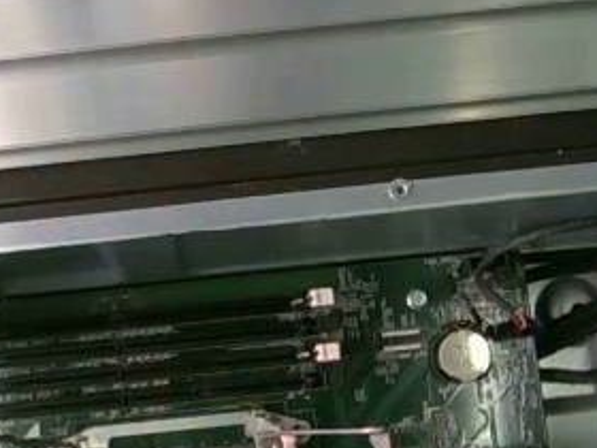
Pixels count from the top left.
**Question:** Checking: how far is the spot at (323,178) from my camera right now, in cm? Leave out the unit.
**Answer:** 19.1

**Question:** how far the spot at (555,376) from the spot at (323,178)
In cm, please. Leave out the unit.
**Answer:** 20.3

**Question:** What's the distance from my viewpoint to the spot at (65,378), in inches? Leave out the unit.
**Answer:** 12.5

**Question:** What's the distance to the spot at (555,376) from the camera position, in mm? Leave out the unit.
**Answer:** 354

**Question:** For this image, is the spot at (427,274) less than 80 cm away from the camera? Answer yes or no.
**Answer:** yes

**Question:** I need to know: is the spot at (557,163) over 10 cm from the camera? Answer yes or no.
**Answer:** yes

